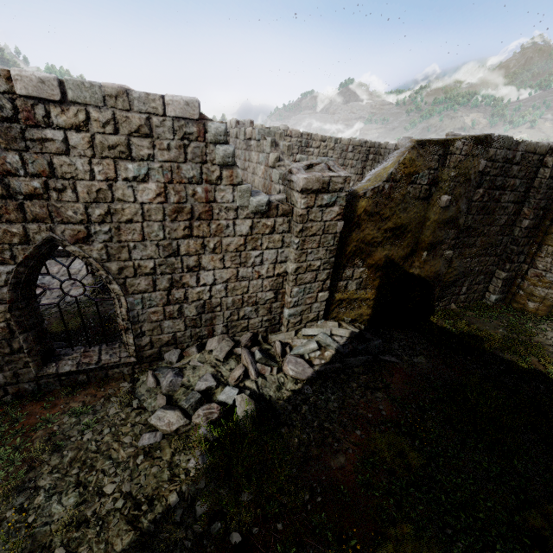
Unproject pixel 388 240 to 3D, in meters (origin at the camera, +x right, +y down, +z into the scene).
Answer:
(3.47, -1.11, 8.58)

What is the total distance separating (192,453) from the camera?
5.38 meters

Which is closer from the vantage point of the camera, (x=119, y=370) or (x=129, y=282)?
(x=129, y=282)

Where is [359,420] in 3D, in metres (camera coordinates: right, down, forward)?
(1.87, 3.22, 6.20)

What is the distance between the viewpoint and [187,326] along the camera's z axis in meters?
7.28

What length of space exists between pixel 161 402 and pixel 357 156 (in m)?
17.4

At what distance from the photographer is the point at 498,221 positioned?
1027 cm

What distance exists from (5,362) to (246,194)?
643 centimetres

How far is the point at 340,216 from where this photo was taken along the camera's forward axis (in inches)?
281

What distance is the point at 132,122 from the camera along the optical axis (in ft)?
16.7

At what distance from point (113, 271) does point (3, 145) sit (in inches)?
107

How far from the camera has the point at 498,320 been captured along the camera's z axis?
10750mm

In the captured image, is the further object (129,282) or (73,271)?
(73,271)

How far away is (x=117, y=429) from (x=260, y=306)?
4264 mm

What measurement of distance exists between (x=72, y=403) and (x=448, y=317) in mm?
12319

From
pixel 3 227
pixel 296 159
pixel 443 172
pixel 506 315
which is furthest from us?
pixel 296 159

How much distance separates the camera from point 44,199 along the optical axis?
16.8 feet

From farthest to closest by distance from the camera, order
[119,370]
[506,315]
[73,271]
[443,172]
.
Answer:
1. [73,271]
2. [506,315]
3. [443,172]
4. [119,370]

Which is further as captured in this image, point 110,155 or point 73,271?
point 73,271

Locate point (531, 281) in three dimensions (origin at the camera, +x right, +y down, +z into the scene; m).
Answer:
(10.25, 0.19, 11.10)

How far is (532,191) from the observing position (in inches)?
400

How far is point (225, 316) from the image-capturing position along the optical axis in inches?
299

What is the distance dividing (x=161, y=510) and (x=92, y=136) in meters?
6.49
